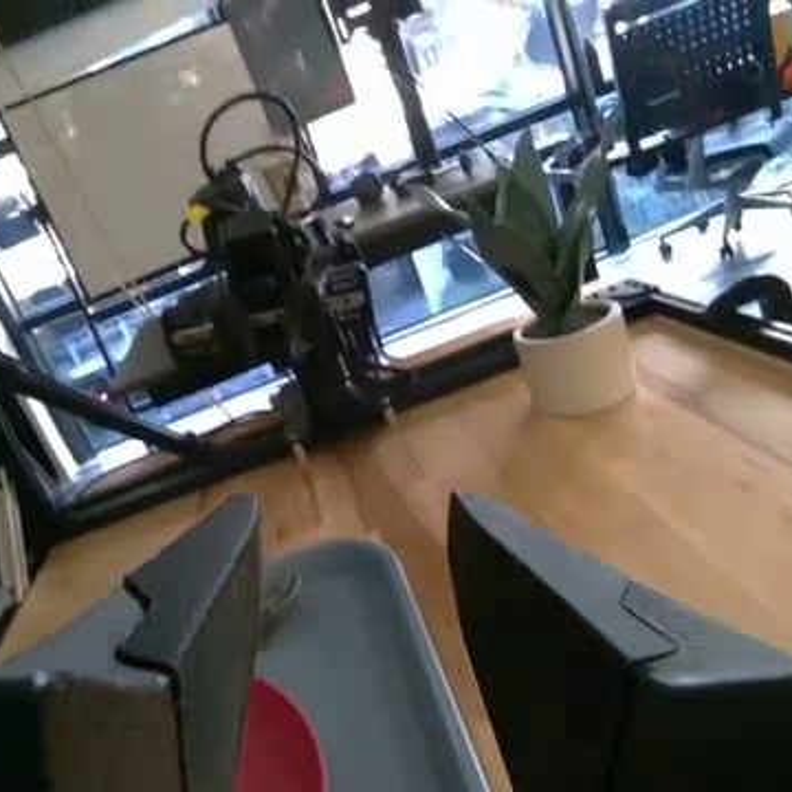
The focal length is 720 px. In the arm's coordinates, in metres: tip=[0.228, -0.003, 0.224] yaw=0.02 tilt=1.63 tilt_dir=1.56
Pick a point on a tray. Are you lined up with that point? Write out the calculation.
Tray: pixel (350, 658)
Spot straight below the gripper: below the image
Error right in the image ≈ -0.061 m
Error up in the image ≈ 0.283 m
Image right, in the arm's axes = (cos(yaw), sin(yaw)) = (cos(0.02), sin(0.02)) = (1.000, 0.020)
Image up, in the arm's axes = (-sin(yaw), cos(yaw)) = (-0.020, 1.000)
Move = error right × image right + error up × image up = -0.061 × (1.000, 0.020) + 0.283 × (-0.020, 1.000) = (-0.067, 0.282) m
Target = tip + move = (0.228, -0.003) + (-0.067, 0.282) = (0.161, 0.279) m
Length of the move = √((-0.067)² + 0.282²) = 0.290 m
Lined up (within 0.02 m)? 0.290 ≥ 0.02, so no
